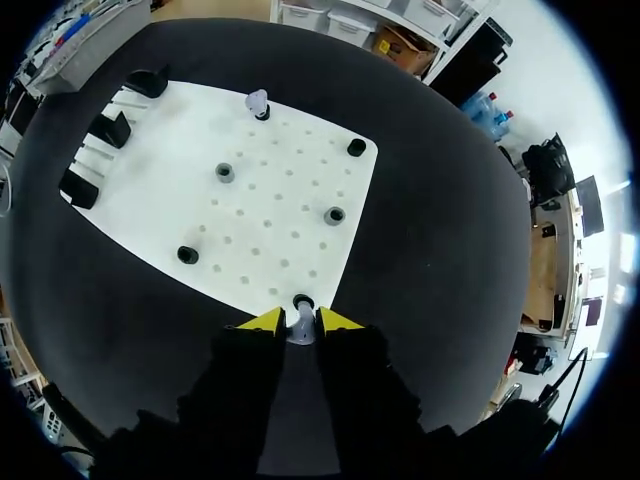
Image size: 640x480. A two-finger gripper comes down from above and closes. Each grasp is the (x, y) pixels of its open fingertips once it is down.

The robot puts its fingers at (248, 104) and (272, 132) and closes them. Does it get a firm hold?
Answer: Yes

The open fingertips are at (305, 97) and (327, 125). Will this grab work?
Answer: No

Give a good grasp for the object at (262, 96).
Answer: [[233, 127], [285, 108]]

